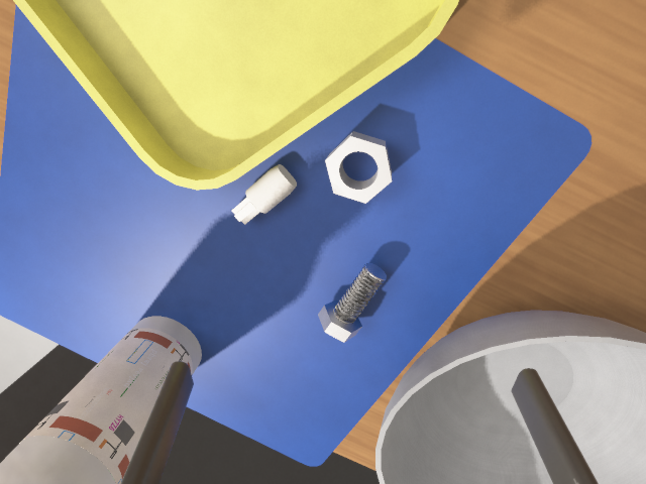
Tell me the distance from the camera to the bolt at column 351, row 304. ~23.5 cm.
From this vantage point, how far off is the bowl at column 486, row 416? ~27.4 cm.
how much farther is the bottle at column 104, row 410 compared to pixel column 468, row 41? ~2.9 cm.
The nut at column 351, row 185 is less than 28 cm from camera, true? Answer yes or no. Yes.
